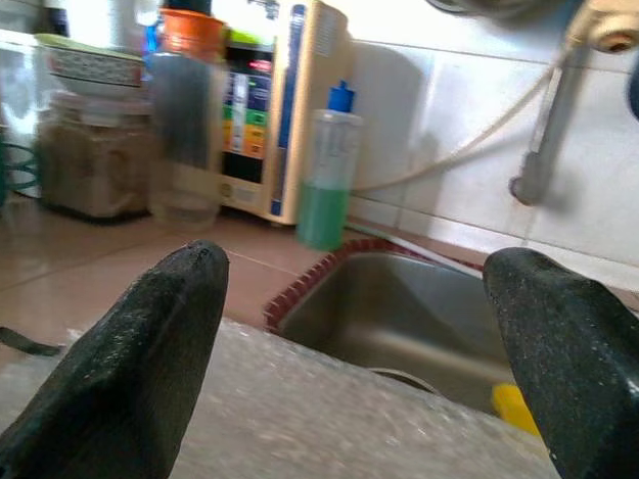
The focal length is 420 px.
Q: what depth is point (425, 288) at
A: Point (425, 288) sits about 599 millimeters away.
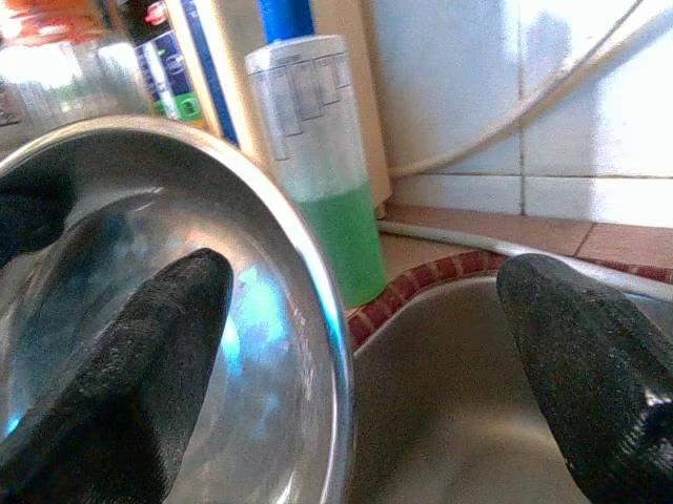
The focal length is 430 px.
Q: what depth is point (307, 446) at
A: Point (307, 446) sits about 116 millimeters away.
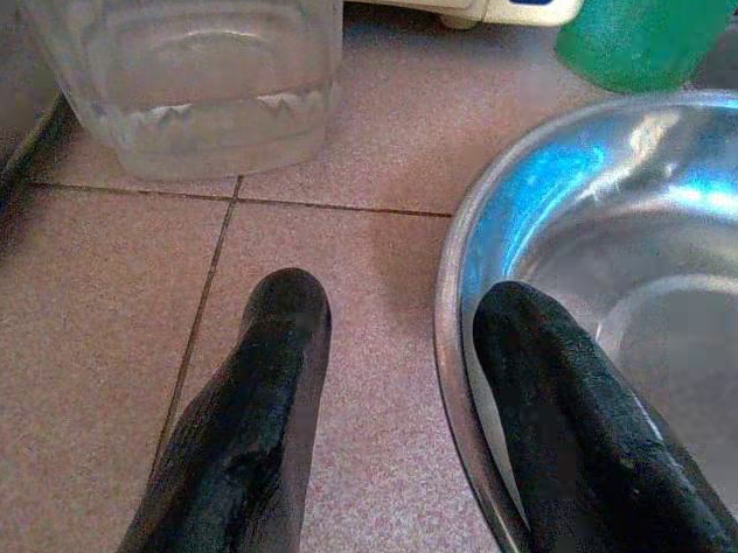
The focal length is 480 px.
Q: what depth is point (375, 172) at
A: Point (375, 172) sits about 163 millimeters away.
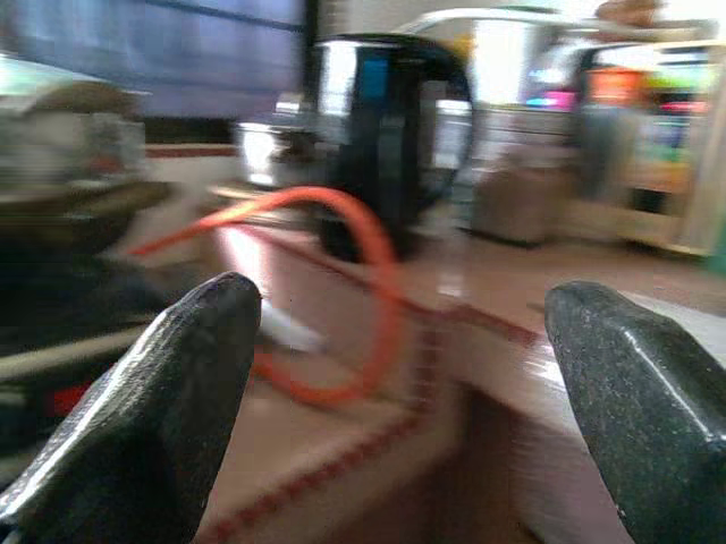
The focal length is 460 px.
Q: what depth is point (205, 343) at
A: Point (205, 343) sits about 70 millimeters away.
